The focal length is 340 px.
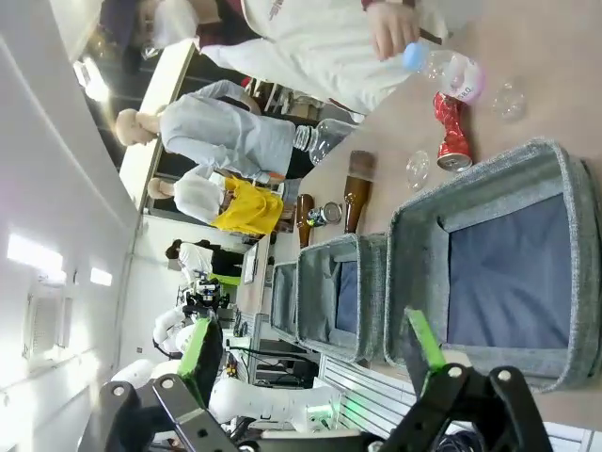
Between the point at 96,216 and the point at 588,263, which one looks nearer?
the point at 588,263

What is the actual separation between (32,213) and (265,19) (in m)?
2.542

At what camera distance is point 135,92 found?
13.040 ft

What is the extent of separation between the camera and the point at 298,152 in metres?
1.491

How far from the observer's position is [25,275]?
2060 millimetres

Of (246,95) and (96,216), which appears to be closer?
(246,95)

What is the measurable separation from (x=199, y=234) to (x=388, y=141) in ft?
17.614

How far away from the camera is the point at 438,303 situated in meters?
0.460

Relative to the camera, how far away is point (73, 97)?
2431mm

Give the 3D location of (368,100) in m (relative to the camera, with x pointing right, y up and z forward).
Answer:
(0.171, 0.337, 0.817)

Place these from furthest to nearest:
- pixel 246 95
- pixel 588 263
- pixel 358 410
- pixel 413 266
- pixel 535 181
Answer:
pixel 246 95 → pixel 358 410 → pixel 413 266 → pixel 535 181 → pixel 588 263

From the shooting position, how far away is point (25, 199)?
1.977 m

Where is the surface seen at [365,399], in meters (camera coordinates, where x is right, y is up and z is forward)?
(0.175, -0.455, 0.844)

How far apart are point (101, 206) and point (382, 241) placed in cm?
409.6

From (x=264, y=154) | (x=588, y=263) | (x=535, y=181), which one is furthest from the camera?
(x=264, y=154)

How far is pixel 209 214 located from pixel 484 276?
8.038ft

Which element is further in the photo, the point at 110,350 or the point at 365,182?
the point at 110,350

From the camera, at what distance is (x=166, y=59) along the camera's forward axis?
4.029 m

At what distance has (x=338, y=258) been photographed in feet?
2.641

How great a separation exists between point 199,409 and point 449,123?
0.490 m

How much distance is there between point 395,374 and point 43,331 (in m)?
3.120

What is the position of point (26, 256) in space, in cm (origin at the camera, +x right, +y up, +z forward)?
(-215.9, -18.9, 206.1)

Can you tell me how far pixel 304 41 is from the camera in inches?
27.87
